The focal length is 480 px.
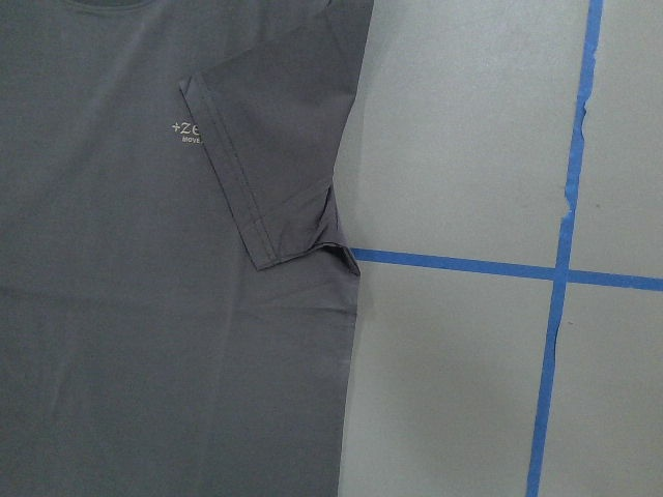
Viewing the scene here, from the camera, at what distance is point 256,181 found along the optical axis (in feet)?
1.326

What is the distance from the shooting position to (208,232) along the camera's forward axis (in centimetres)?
41.2

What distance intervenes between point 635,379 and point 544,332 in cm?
7.9

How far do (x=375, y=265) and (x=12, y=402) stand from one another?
358 mm

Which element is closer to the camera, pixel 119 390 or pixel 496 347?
pixel 496 347

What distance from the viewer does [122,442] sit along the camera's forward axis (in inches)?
16.95

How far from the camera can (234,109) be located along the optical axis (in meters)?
0.405

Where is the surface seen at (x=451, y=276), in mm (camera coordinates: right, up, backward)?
(97, -25, -393)

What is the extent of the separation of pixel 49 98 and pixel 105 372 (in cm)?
24.9

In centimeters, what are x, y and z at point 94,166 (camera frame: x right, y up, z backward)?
(-21.0, 7.1, -42.2)

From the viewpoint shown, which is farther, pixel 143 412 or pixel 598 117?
pixel 143 412

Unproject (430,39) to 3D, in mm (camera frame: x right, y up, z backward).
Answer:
(79, 167, -387)

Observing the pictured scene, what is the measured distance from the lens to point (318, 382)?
1.341ft

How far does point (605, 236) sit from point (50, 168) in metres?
0.474

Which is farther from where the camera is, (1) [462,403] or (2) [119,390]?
(2) [119,390]

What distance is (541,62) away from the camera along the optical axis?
0.377 m

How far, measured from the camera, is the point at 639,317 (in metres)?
0.377

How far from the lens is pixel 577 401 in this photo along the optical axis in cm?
38.5

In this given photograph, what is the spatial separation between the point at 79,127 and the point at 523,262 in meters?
0.397

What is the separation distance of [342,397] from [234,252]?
0.505ft

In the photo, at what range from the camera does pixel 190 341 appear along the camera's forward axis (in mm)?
418
